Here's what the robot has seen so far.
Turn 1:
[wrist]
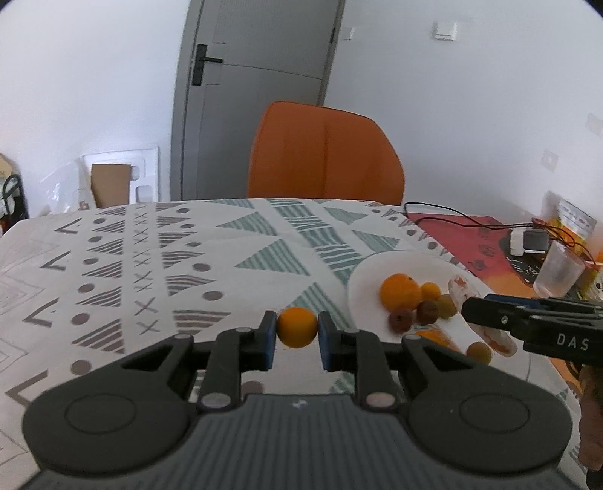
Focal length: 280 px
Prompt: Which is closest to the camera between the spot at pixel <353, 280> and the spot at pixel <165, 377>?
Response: The spot at pixel <165, 377>, it seems.

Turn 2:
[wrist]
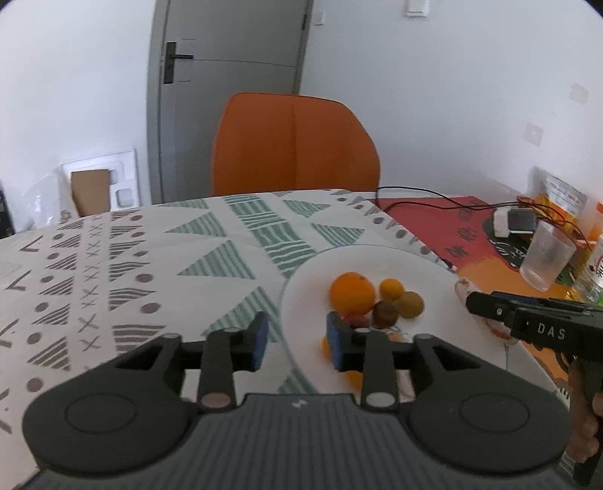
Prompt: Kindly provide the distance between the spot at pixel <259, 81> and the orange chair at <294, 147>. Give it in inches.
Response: Approximately 39.0 inches.

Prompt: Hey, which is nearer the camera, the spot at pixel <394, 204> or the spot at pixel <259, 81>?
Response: The spot at pixel <394, 204>, by the look of it.

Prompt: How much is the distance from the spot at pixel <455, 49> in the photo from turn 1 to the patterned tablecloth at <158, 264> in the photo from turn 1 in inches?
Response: I'd say 45.9 inches.

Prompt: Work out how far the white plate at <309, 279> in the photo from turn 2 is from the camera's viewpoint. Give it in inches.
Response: 9.9 inches or so.

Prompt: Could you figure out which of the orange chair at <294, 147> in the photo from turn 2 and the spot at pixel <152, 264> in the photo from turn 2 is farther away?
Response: Probably the orange chair at <294, 147> in the photo from turn 2.

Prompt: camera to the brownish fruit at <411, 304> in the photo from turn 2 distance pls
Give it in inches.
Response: Roughly 10.0 inches from the viewpoint.

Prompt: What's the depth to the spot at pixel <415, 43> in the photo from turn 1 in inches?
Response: About 34.9 inches from the camera.

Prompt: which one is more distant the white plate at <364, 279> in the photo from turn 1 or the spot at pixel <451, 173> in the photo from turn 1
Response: Looks like the spot at pixel <451, 173> in the photo from turn 1.

